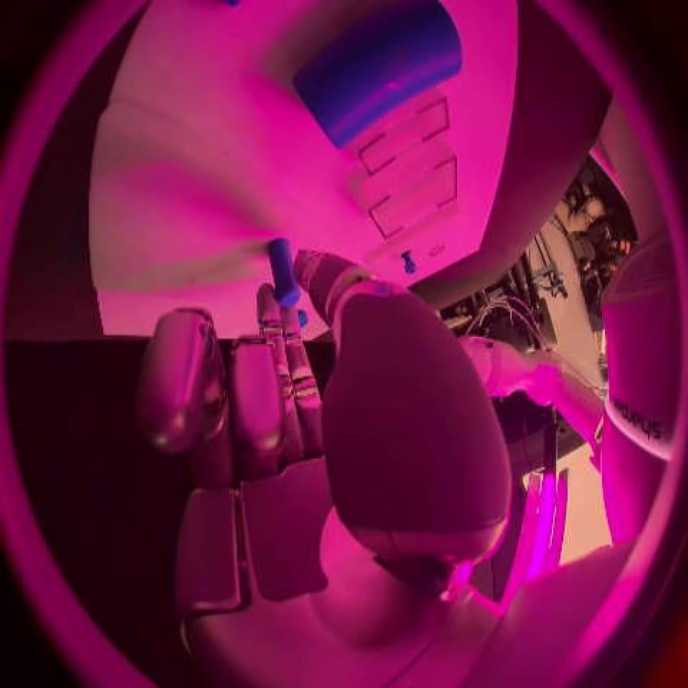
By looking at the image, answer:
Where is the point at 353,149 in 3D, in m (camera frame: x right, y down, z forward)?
(0.008, -0.090, 0.091)

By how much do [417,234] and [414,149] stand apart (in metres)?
0.104

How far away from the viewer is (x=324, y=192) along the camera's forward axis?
115 millimetres

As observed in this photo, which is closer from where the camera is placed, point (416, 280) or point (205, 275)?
point (205, 275)

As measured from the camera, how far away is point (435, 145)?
8.4 centimetres

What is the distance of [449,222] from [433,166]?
107 mm

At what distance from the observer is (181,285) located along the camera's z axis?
0.131 m

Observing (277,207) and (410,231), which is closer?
(277,207)

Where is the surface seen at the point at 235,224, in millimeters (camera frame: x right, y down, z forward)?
(-70, -64, 110)

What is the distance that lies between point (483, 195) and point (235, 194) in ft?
0.753

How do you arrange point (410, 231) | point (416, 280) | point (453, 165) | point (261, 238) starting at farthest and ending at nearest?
point (416, 280) > point (410, 231) > point (261, 238) > point (453, 165)

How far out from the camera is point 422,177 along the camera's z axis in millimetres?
103

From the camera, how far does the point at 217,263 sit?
0.432 ft

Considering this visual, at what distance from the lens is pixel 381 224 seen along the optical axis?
5.26 inches

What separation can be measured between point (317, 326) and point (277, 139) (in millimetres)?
295

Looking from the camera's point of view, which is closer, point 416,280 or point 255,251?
point 255,251

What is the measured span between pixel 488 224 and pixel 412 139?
0.687 ft

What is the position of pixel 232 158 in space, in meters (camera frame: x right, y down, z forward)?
(-0.055, -0.076, 0.073)

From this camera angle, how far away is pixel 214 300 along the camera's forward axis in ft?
0.554

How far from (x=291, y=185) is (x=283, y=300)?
6.1cm

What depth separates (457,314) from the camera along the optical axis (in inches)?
57.88

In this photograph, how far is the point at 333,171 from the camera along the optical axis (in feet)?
0.336

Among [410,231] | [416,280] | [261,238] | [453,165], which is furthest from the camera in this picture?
[416,280]
